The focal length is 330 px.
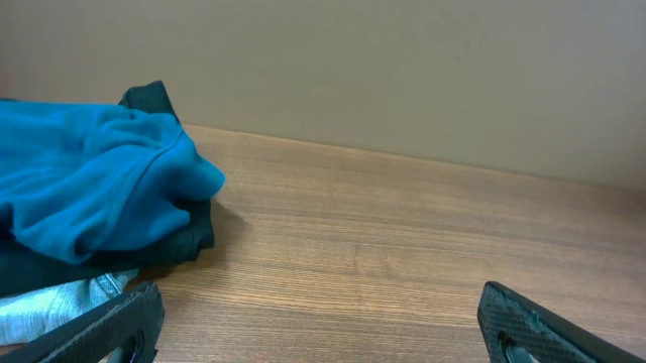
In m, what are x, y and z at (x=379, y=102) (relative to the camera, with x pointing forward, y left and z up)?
(0.578, -0.098, 0.142)

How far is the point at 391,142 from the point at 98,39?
20.43 inches

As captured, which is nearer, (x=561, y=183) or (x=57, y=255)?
(x=57, y=255)

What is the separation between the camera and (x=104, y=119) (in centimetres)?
30.6

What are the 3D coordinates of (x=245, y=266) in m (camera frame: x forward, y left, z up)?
(0.327, 0.078, -0.084)

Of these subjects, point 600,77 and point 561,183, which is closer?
point 600,77

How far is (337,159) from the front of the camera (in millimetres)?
573

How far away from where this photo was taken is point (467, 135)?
61.6cm

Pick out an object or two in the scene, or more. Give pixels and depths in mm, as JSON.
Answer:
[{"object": "plain beige wall", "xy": [405, 70], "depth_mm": 548}, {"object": "royal-blue shirt", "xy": [96, 176], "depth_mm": 246}, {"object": "black garment", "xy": [151, 101], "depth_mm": 375}]

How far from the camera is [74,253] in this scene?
8.08 inches

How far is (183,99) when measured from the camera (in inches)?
22.40

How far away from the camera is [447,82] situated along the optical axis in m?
0.56

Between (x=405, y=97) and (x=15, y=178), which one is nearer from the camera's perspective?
(x=15, y=178)

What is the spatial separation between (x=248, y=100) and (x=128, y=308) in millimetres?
529

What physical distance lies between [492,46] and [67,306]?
624 mm

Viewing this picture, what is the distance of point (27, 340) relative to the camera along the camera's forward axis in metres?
0.22

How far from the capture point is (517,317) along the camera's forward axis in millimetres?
77

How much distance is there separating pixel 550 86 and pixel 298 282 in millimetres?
556
